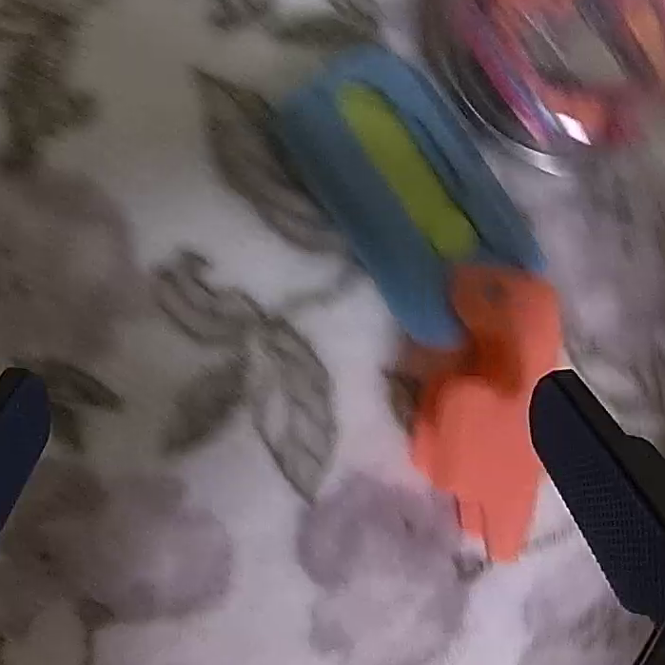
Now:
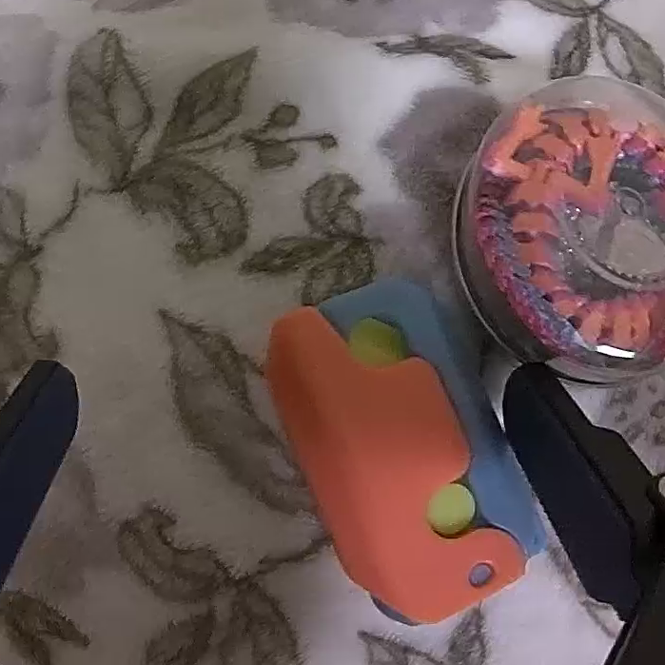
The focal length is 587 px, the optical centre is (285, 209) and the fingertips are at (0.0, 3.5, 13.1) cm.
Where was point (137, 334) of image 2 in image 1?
[172, 91]
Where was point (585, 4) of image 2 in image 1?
out of view
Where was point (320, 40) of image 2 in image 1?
out of view
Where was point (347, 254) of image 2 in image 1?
[363, 30]
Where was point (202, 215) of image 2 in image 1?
out of view
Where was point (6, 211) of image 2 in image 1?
out of view
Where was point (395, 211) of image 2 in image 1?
[400, 1]
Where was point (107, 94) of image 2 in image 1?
out of view
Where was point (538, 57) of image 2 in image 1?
out of view
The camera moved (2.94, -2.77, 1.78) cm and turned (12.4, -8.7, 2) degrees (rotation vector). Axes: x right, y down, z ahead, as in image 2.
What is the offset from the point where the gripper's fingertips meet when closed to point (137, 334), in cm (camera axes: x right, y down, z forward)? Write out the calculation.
Match in image 1: (172, 91)
Lens distortion: small
Corrected for the turn = (172, 91) rotated by (-12.4, 8.7, -2) degrees = (262, 223)
Shift in x = 262 − 137 = 125 px
Pixels from centre = 262 − 285 = -23 px
Depth = (focal length × move right − pixels from centre × move ahead) ÷ shift = (587 × 2.94 − (-23) × 1.78) ÷ 125 = (1725.78 − (-40.94)) ÷ 125 = 1766.72 ÷ 125 = 14.1 cm
Right of the camera = (x − centre x) × depth ÷ focal length = (137 − 285) × 14.1 ÷ 587 = -3.6 cm
Down from the camera = (y − centre y) × depth ÷ focal length = (334 − 209) × 14.1 ÷ 587 = 3.0 cm
Offset = (right, down, depth) − fingertips = (-3.6, 3.0, 14.1) − (0.0, 3.5, 13.1) = (-3.6, -0.5, 1.0) cm
Between the fingers? maybe
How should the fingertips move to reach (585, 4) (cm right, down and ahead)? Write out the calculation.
Match in image 1: out of view, so can't triangulate
Depth by eye ≈ 16.6 cm
Right of the camera ≈ 9.9 cm
Down from the camera ≈ -6.8 cm
Offset = (right, down, depth) − fingertips = (9.9, -6.8, 16.6) − (0.0, 3.5, 13.1) = (9.9, -10.3, 3.5) cm
Between the fingers? no
